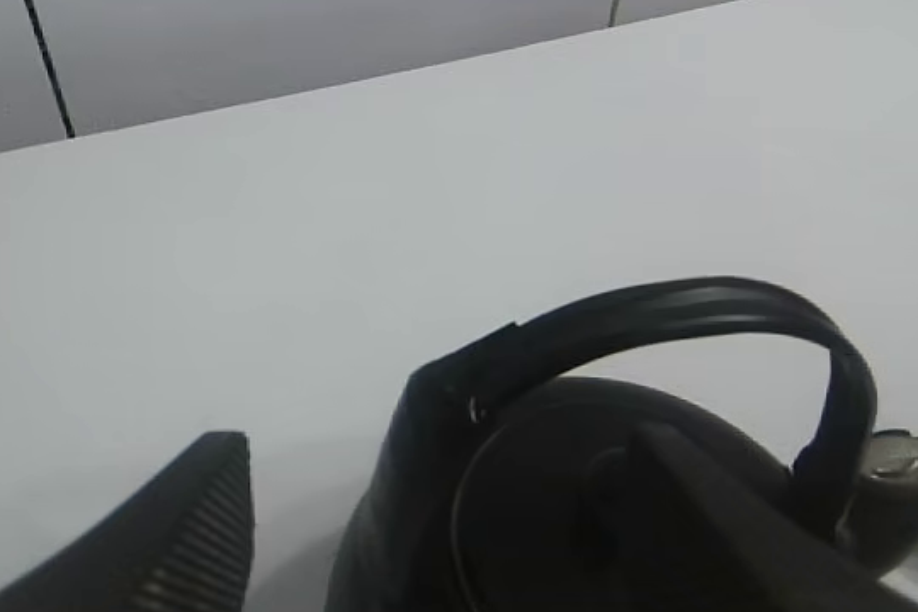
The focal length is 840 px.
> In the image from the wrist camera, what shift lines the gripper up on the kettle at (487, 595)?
right: 0.013 meters, down: 0.060 meters
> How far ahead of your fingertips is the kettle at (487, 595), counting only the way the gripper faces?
~0.045 meters
